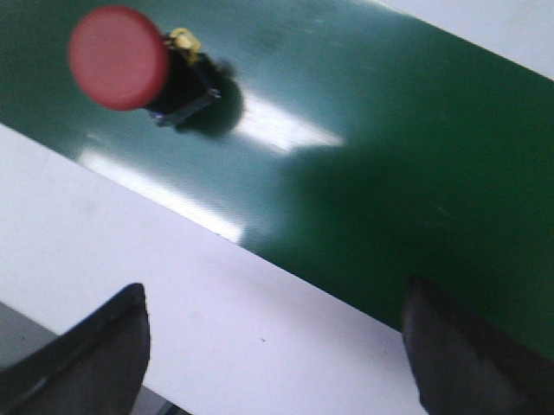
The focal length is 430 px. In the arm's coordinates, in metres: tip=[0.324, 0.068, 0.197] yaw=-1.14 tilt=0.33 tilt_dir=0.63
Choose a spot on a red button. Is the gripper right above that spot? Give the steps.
Red button: pixel (119, 58)
Going straight down, the gripper lands at: (297, 248)
Gap right in the picture ≈ -0.054 m
Gap up in the picture ≈ 0.078 m
Picture right, in the arm's axes = (cos(yaw), sin(yaw)) = (cos(-1.14), sin(-1.14)) = (0.418, -0.909)
Picture up, in the arm's axes = (-sin(yaw), cos(yaw)) = (0.909, 0.418)
Move = gap right * picture right + gap up * picture up = -0.054 * (0.418, -0.909) + 0.078 * (0.909, 0.418) = (0.048, 0.082) m
Target = tip + move = (0.324, 0.068) + (0.048, 0.082) = (0.372, 0.150) m
Length of the move = sqrt(0.048^2 + 0.082^2) = 0.095 m
Lined up (within 0.02 m)? 0.095 >= 0.02, so no
